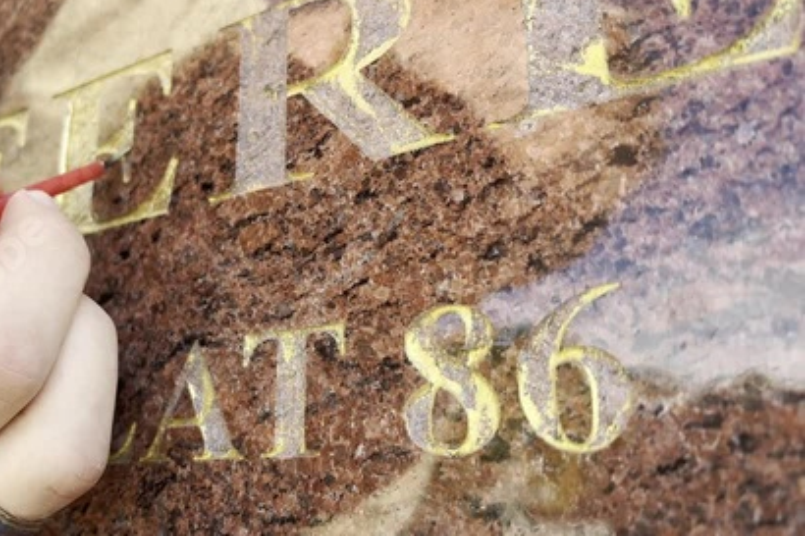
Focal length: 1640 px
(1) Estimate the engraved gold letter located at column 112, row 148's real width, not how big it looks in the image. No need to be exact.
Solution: 1 inch
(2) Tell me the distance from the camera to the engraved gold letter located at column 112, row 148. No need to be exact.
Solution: 14 inches
